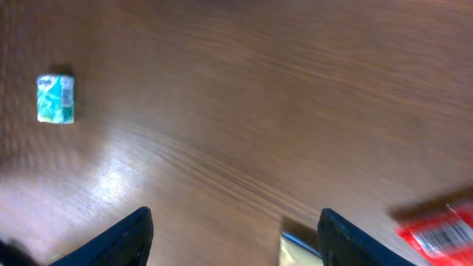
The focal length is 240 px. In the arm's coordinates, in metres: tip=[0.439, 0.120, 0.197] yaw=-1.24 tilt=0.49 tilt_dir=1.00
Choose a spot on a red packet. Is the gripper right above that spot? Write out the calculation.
Red packet: pixel (437, 235)
Where the gripper would land: (288, 153)
Offset right in the picture ≈ 0.141 m
Offset up in the picture ≈ -0.065 m
Picture right, in the arm's axes = (cos(yaw), sin(yaw)) = (cos(-1.24), sin(-1.24)) = (0.325, -0.946)
Picture up, in the arm's axes = (-sin(yaw), cos(yaw)) = (0.946, 0.325)
Move = offset right · picture right + offset up · picture up = 0.141 · (0.325, -0.946) + (-0.065) · (0.946, 0.325) = (-0.016, -0.155) m
New position = tip + move = (0.439, 0.120) + (-0.016, -0.155) = (0.423, -0.035) m
Length of the move = √((-0.016)² + (-0.155)²) = 0.156 m
Lined up (within 0.02 m)? 0.156 ≥ 0.02, so no
